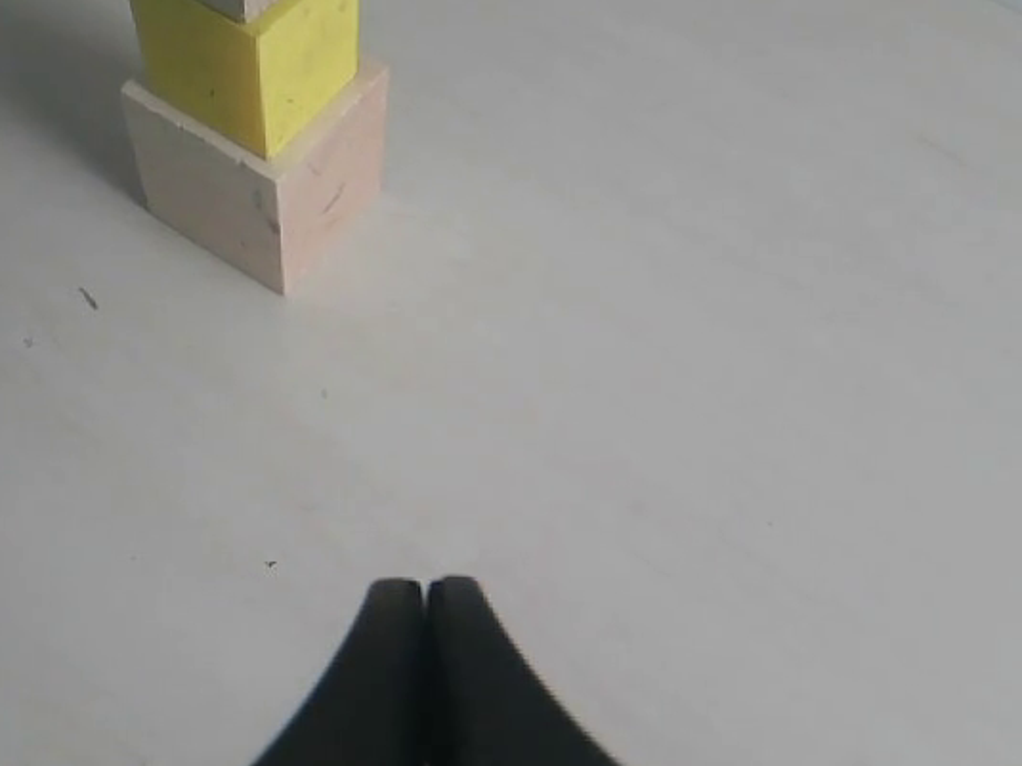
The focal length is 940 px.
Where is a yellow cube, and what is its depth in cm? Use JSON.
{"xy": [256, 79], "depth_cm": 33.2}
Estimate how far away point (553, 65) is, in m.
0.518
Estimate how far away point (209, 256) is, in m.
0.440
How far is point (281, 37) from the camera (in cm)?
32.8
